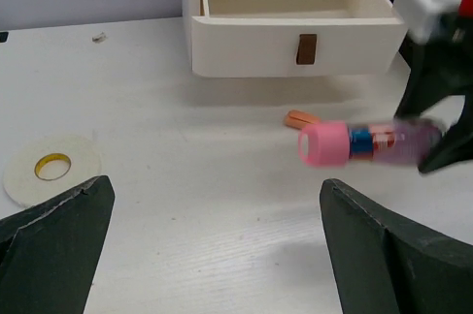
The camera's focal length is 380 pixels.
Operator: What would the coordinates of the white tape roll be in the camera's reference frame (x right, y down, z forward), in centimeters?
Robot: (-22.7, 5.4, 43.3)
